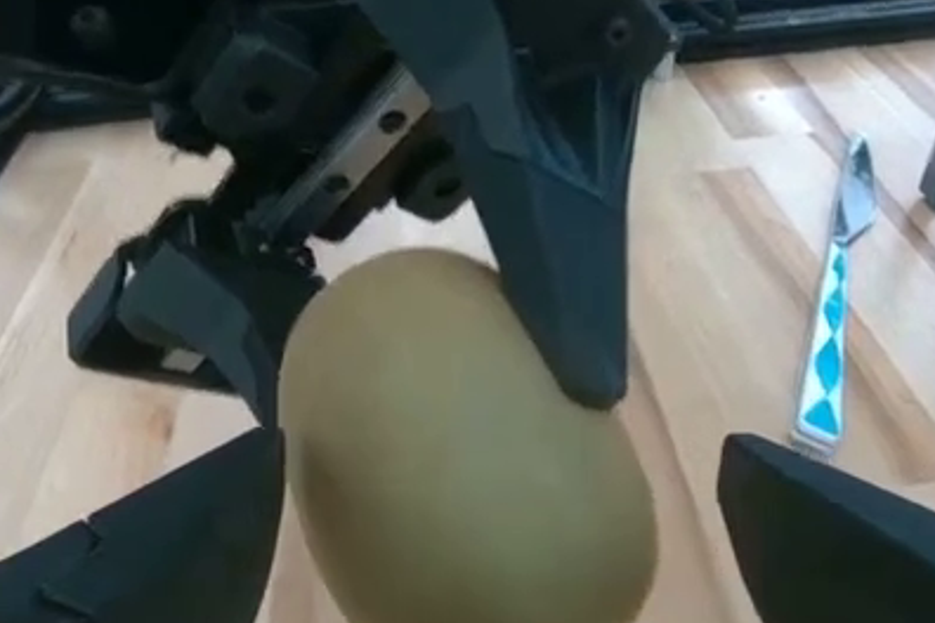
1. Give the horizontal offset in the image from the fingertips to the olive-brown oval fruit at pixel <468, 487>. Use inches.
Left by 0.3 in
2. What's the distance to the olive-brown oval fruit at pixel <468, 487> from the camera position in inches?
Approximately 3.7 in
